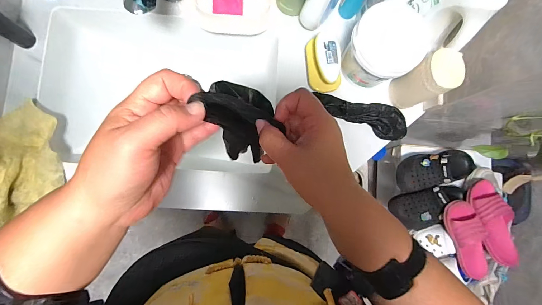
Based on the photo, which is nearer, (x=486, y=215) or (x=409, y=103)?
(x=409, y=103)

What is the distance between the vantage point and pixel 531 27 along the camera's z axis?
39.2cm

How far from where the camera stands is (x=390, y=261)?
260 mm

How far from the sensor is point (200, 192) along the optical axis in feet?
1.824

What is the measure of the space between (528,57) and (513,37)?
0.153 ft

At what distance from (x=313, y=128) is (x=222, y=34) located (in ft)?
1.496

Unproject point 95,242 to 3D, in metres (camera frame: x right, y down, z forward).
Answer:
(-0.125, 0.064, 0.197)

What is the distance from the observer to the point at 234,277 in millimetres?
326

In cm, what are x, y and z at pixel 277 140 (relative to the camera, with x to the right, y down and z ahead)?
(0.6, -1.1, 25.2)

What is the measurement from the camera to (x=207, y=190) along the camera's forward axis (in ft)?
1.831

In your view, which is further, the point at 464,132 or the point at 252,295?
the point at 464,132

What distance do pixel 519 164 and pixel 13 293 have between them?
1480 millimetres

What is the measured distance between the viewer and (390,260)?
0.260m

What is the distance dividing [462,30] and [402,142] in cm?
66.5

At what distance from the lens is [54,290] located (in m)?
0.195

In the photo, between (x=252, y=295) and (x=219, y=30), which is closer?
(x=252, y=295)

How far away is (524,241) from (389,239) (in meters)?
1.347

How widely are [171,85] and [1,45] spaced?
1.784 feet

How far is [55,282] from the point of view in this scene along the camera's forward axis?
0.194 meters

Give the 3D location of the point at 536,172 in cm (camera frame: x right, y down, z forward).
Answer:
(99.5, 7.3, 103.9)

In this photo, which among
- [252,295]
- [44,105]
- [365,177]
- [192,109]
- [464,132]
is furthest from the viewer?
[365,177]

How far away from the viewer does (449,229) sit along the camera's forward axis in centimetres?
84.3

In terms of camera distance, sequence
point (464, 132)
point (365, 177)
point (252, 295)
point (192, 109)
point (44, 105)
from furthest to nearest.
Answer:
point (365, 177) > point (464, 132) > point (44, 105) > point (252, 295) > point (192, 109)
